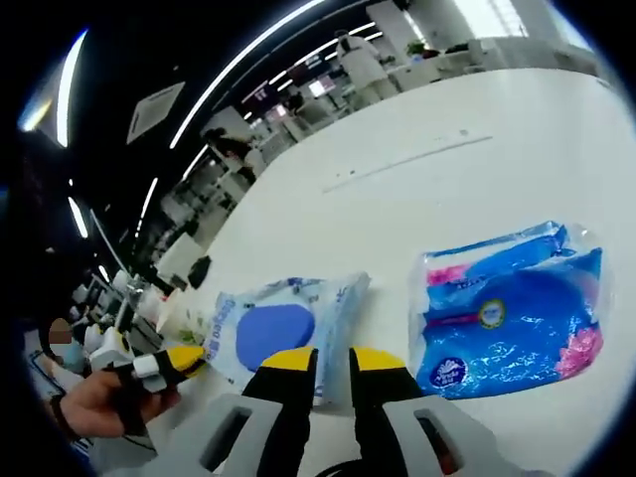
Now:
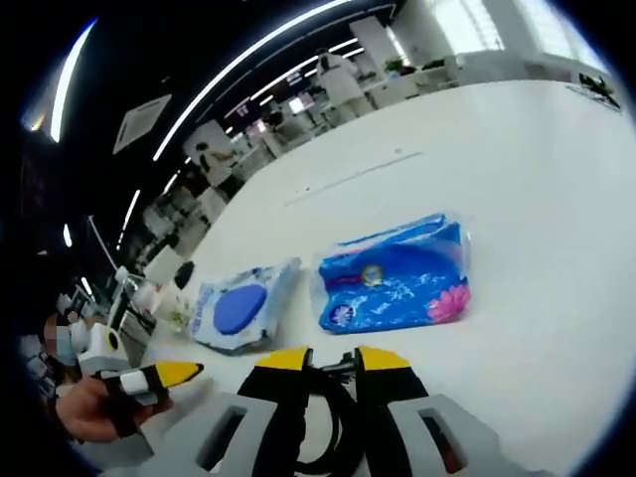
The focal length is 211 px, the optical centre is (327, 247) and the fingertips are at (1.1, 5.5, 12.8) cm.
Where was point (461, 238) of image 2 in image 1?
[602, 269]
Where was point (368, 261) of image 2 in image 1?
[489, 295]
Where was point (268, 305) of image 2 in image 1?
[326, 345]
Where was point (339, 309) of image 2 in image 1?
[444, 364]
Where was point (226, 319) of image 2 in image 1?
[254, 350]
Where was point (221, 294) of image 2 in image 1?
[245, 310]
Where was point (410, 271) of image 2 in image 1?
[538, 309]
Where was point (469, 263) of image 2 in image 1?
[607, 303]
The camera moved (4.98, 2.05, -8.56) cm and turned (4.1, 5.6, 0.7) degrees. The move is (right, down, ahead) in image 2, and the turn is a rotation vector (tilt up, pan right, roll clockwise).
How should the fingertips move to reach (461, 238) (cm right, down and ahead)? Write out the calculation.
Match in image 1: (602, 269)
Lens distortion: too large to triangulate
Depth by eye ~ 13.6 cm
Right of the camera ~ 10.1 cm
Down from the camera ~ -0.7 cm
Offset = (right, down, depth) - fingertips = (10.1, -0.7, 13.6) - (1.1, 5.5, 12.8) = (9.0, -6.2, 0.8) cm
Would closing now pinch that exact spot? no
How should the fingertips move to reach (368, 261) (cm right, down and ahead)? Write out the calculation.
Match in image 1: (489, 295)
Lens distortion: too large to triangulate
Depth by eye ~ 18.5 cm
Right of the camera = (x - centre x) * depth / focal length = (368 - 327) * 18.5 / 211 = 3.6 cm
Down from the camera = (y - centre y) * depth / focal length = (261 - 247) * 18.5 / 211 = 1.2 cm
Offset = (right, down, depth) - fingertips = (3.6, 1.2, 18.5) - (1.1, 5.5, 12.8) = (2.5, -4.3, 5.7) cm
Would closing now pinch that exact spot? no
